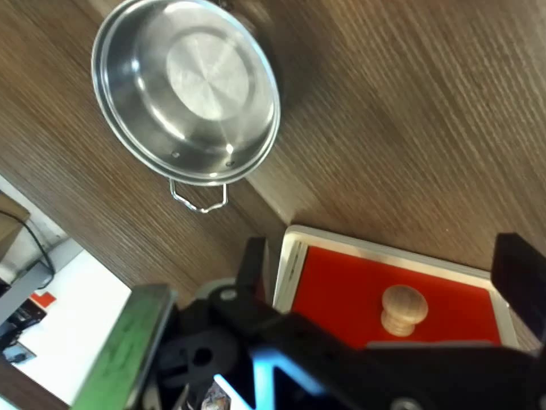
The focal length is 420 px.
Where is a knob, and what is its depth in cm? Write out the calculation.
Pixel: (404, 314)
Edge pixels: (383, 309), (427, 312)
Apparent size = √((427 - 383)² + (312 - 309)²) = 44 px
Actual size ≈ 2.3 cm
Depth = focal length × actual size / apparent size = 420 × 2.3 / 44 = 22.0 cm
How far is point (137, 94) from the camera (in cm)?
24.0
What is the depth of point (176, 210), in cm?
29.4
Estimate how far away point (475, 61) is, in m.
0.20
